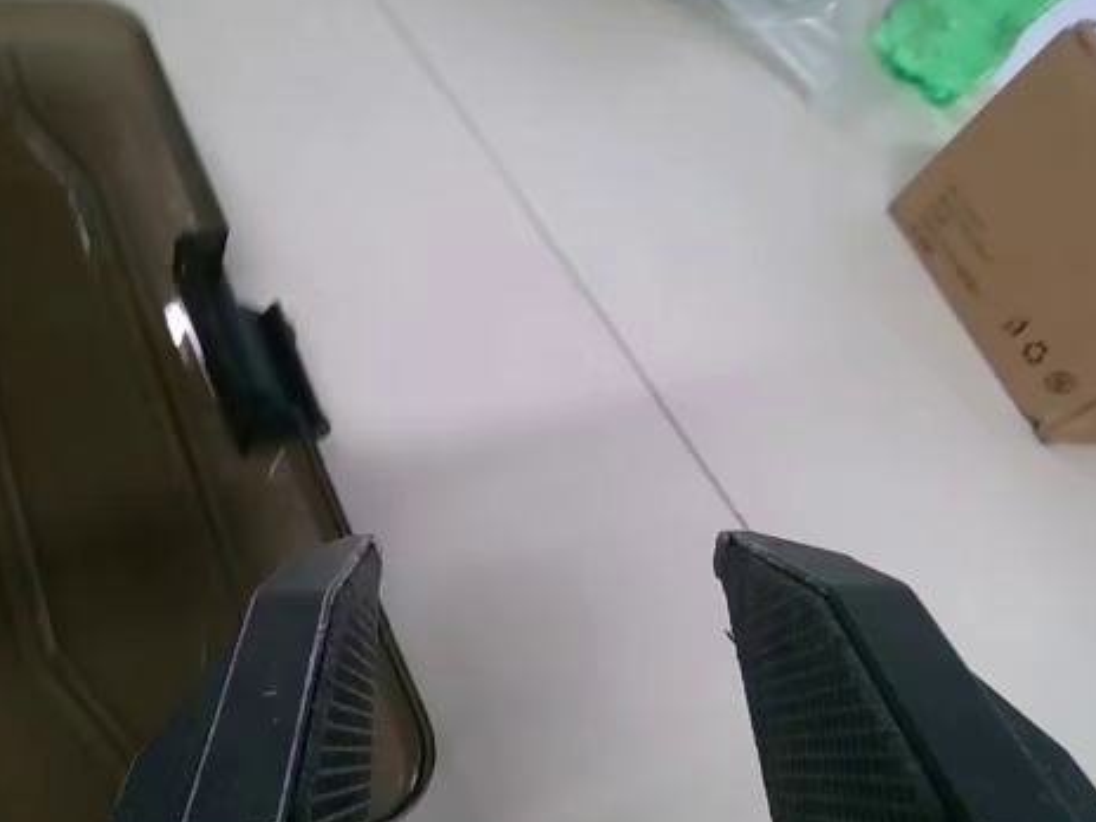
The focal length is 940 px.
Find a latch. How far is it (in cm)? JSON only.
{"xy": [239, 355], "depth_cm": 18.1}
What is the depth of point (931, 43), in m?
0.439
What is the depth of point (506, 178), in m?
0.278
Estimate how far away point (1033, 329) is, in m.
0.318
